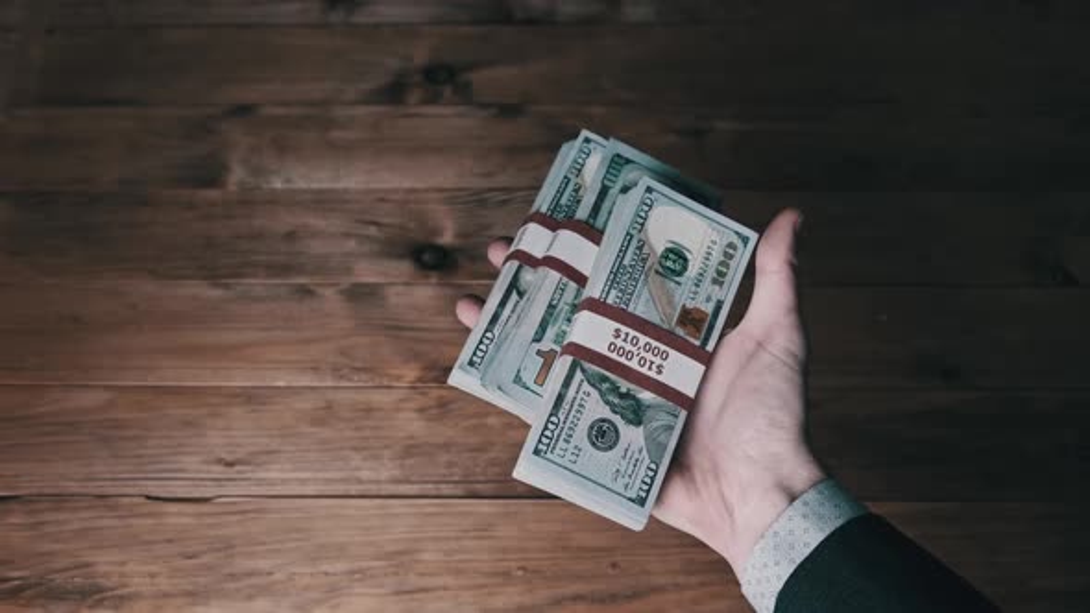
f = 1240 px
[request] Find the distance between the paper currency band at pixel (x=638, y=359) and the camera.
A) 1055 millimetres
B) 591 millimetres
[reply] B) 591 millimetres
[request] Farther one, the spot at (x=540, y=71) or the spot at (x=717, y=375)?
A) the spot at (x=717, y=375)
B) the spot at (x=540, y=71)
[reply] B) the spot at (x=540, y=71)
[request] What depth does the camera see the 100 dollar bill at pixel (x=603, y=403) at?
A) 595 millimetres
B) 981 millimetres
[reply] A) 595 millimetres
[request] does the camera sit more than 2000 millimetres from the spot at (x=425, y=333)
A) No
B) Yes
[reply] A) No
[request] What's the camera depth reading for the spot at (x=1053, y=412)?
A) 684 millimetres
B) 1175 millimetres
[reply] A) 684 millimetres
